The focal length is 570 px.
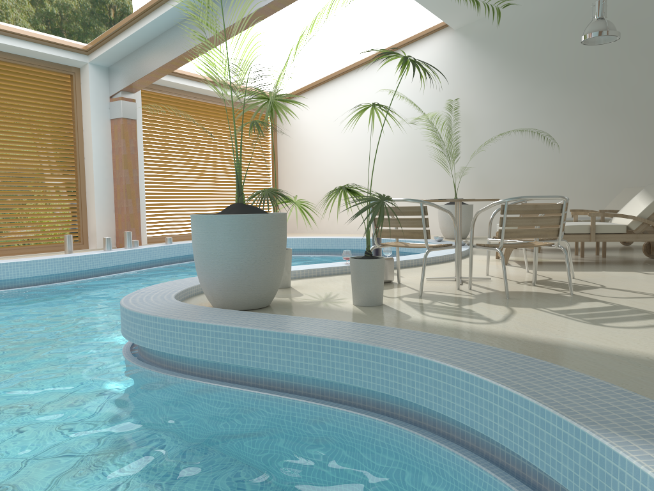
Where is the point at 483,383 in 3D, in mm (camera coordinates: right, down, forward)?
(553, 487, 2006)

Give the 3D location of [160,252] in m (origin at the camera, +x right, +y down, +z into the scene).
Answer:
(-2.66, 0.11, 9.04)

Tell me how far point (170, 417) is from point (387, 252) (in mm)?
4022

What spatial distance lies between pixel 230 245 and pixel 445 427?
72.4 inches

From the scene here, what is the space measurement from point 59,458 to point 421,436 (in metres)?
1.43

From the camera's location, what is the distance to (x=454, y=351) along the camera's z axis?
236 centimetres

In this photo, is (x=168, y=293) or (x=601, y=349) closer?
(x=601, y=349)

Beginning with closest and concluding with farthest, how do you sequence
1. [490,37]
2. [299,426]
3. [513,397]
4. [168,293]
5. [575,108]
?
[513,397]
[299,426]
[168,293]
[575,108]
[490,37]

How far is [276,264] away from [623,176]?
844 cm

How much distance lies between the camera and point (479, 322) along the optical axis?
329 centimetres

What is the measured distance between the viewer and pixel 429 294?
14.2ft

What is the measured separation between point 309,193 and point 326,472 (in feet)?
38.4

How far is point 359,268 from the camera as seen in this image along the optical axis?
3835 mm

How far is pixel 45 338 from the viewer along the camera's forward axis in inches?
166

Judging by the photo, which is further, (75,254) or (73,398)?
(75,254)

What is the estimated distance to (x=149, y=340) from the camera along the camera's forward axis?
10.9 feet

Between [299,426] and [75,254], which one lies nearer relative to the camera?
[299,426]

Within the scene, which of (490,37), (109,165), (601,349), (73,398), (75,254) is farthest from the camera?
(490,37)

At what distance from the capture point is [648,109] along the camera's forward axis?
31.9 ft

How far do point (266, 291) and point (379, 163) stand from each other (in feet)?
29.9

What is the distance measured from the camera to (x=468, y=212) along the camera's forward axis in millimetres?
10451

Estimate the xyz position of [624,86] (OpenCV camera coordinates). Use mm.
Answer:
(5193, -2766, 9872)

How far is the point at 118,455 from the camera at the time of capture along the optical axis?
2.20 m
